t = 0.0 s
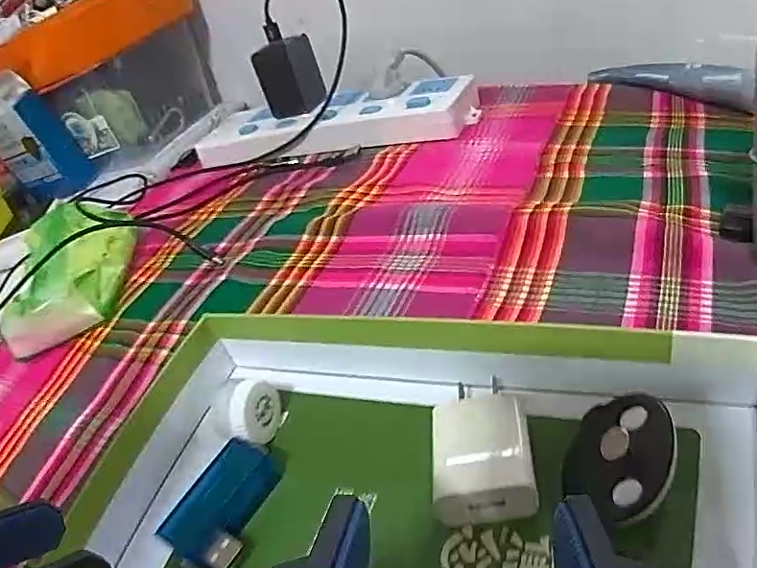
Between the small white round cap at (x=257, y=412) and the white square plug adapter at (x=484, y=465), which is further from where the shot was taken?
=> the small white round cap
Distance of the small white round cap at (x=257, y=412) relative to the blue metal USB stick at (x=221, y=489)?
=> 3.5 centimeters
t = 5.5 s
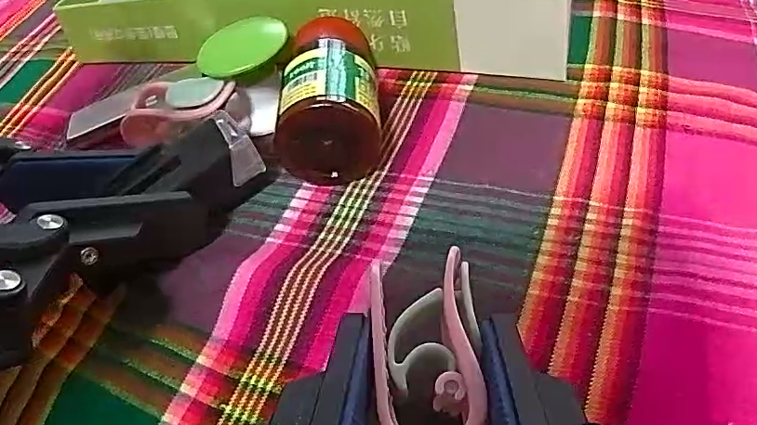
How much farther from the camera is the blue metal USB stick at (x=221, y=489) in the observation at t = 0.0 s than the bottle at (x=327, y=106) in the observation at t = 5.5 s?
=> 4.9 centimeters
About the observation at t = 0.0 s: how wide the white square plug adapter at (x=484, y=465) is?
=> 3.2 centimeters
